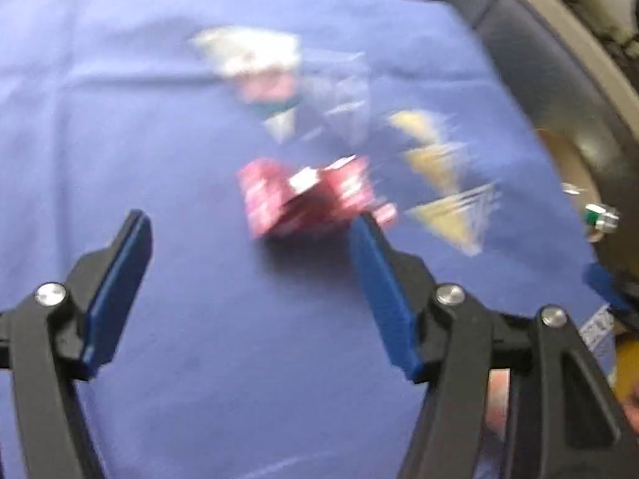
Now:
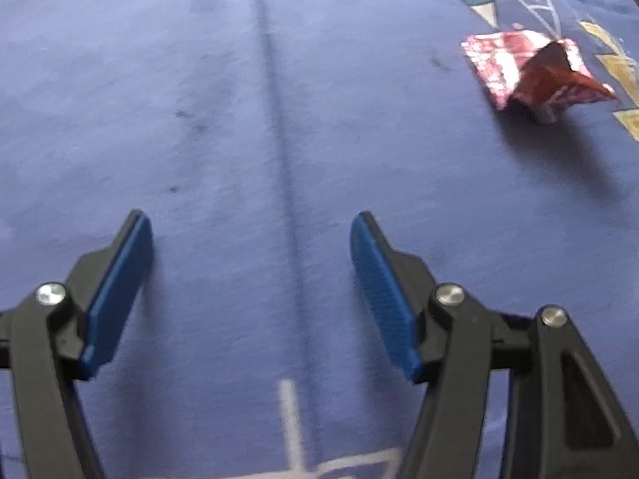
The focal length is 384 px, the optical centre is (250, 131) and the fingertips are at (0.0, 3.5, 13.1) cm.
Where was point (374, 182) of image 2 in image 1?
[141, 312]
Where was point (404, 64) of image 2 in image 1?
[177, 199]
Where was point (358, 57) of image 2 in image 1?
[135, 198]
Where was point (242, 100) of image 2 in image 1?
[41, 247]
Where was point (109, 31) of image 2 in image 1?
out of view
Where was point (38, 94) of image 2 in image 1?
out of view
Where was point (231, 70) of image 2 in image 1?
[32, 219]
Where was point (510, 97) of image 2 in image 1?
[274, 226]
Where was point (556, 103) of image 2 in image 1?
[329, 222]
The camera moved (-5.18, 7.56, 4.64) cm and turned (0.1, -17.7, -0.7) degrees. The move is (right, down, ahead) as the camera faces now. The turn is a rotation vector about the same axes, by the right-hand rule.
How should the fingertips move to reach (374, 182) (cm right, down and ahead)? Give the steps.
In image 1: (141, 312)
Lens distortion: too large to triangulate
Depth by eye ≈ 14.4 cm
Right of the camera ≈ 4.9 cm
Down from the camera ≈ 2.0 cm
Offset = (right, down, depth) - fingertips = (4.9, 2.0, 14.4) - (0.0, 3.5, 13.1) = (4.9, -1.5, 1.3) cm
Between the fingers? no
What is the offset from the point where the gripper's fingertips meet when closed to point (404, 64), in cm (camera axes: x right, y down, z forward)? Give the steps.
In image 1: (177, 199)
Lens distortion: small
With the camera's turn undone = (177, 199) rotated by (-0.1, 17.7, 0.7) degrees = (296, 199)
Disparity in y = 199 - 64 = 135 px
Pixels from centre = 199 - 131 = 68 px
Depth = (focal length · move down - pixels from centre · move ahead) / disparity = (384 · 7.56 - 68 · 4.64) / 135 = (2903.04 - 315.52) / 135 = 2587.52 / 135 = 19.2 cm
Right of the camera ≈ 8.2 cm
Down from the camera ≈ -3.6 cm
Offset = (right, down, depth) - fingertips = (8.2, -3.6, 19.2) - (0.0, 3.5, 13.1) = (8.2, -7.1, 6.1) cm
Between the fingers? no
